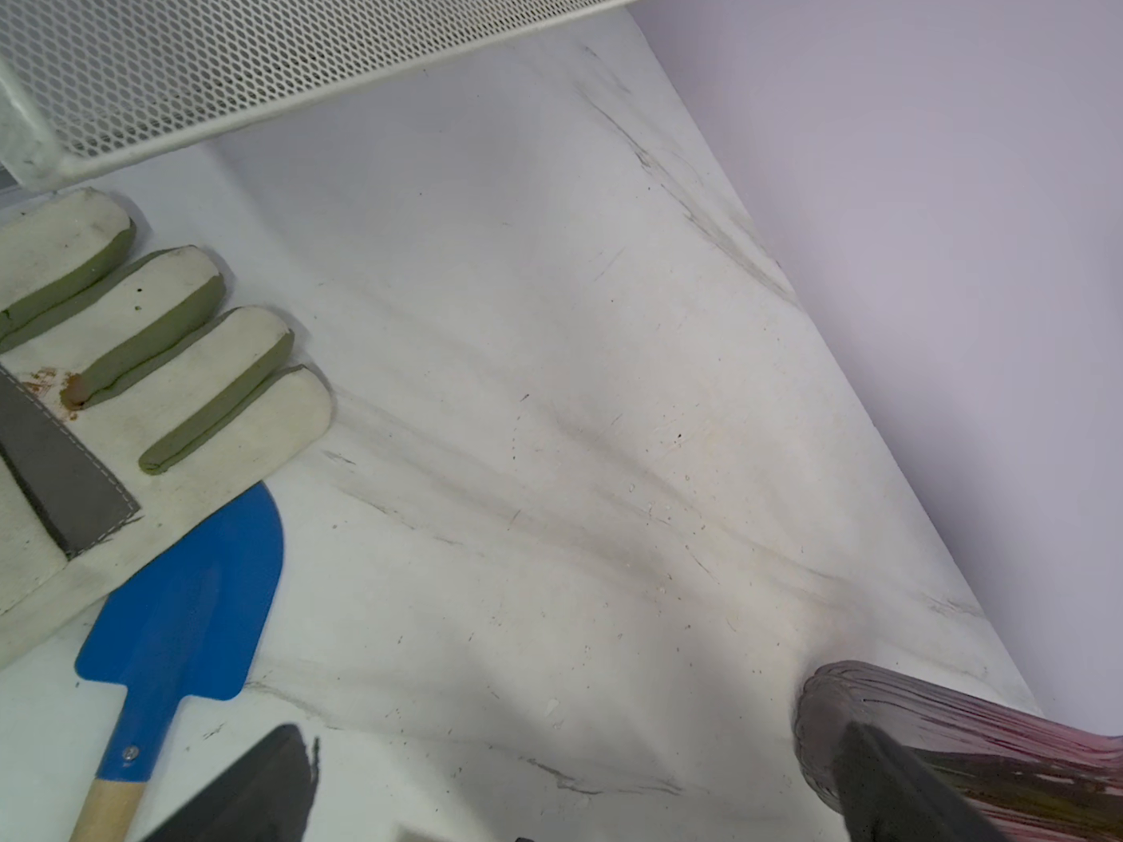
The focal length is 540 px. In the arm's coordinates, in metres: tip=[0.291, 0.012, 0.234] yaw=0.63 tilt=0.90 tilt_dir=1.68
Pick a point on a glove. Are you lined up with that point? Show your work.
Glove: at (55, 406)
Where the gripper would land if lowered vertically: (357, 666)
Offset right in the picture: about -0.136 m
Offset up in the picture: about 0.105 m
Picture right, in the arm's axes = (cos(yaw), sin(yaw)) = (cos(0.63), sin(0.63)) = (0.808, 0.589)
Picture up, in the arm's axes = (-sin(yaw), cos(yaw)) = (-0.589, 0.808)
Move = offset right * picture right + offset up * picture up = -0.136 * (0.808, 0.589) + 0.105 * (-0.589, 0.808) = (-0.172, 0.005) m
New position = tip + move = (0.291, 0.012) + (-0.172, 0.005) = (0.119, 0.017) m
Distance to move = sqrt((-0.172)^2 + 0.005^2) = 0.172 m
Lined up (within 0.02 m)? 0.172 >= 0.02, so no
